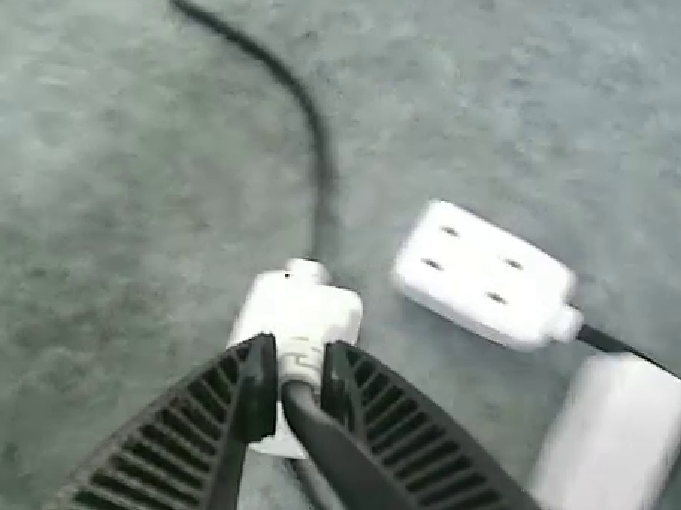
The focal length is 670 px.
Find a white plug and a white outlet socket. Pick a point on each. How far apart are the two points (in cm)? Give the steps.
White plug: at (299, 310), depth ~ 14.8 cm
White outlet socket: at (483, 273), depth ~ 20.2 cm
Difference in the image plane ~ 5.2 cm
Depth difference = 20.2 - 14.8 = 5.4 cm
Total distance = sqrt(difference in the image plane**2 + depth difference**2) = sqrt(5.2**2 + 5.4**2) = 7.5 cm
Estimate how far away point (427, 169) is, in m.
0.233
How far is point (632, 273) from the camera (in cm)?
22.4
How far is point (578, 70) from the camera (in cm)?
24.5
